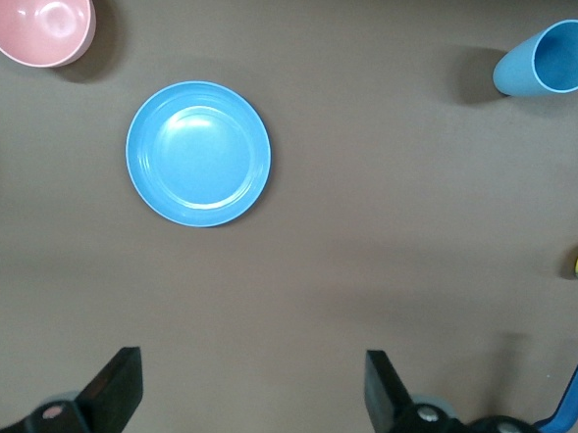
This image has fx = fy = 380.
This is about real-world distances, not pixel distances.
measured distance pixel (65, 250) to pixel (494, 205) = 64.4 cm
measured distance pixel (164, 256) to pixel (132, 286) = 7.0 cm
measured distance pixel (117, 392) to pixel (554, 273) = 65.5 cm
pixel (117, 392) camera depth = 12.5 cm
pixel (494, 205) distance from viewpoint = 56.4 cm
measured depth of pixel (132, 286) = 57.4 cm
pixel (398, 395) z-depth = 11.6 cm
